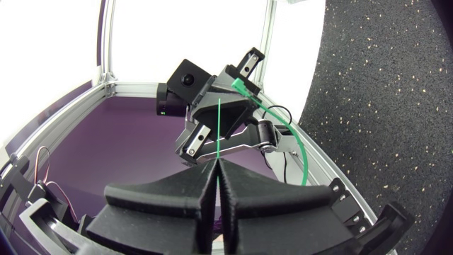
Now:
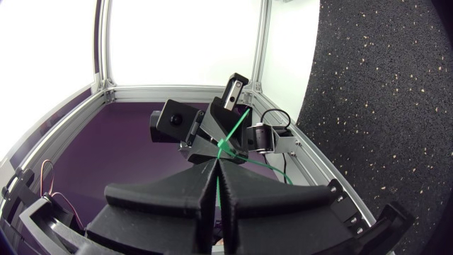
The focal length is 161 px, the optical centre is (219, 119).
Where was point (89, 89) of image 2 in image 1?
[90, 81]
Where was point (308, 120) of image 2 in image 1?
[311, 119]
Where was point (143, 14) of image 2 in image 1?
[148, 9]
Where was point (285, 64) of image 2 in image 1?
[288, 64]
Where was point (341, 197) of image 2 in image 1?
[343, 196]
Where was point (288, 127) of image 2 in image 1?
[290, 127]
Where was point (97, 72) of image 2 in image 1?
[98, 65]
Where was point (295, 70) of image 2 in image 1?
[298, 70]
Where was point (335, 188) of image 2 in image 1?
[338, 187]
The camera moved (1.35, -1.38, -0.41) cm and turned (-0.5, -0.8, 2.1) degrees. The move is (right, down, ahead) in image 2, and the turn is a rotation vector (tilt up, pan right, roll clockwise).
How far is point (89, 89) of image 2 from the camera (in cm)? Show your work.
In image 1: (90, 81)
Lens distortion: too large to triangulate
Depth by eye ~ 54.2 cm
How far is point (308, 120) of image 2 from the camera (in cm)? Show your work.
In image 1: (311, 119)
Lens distortion: too large to triangulate
Depth by eye ~ 40.1 cm
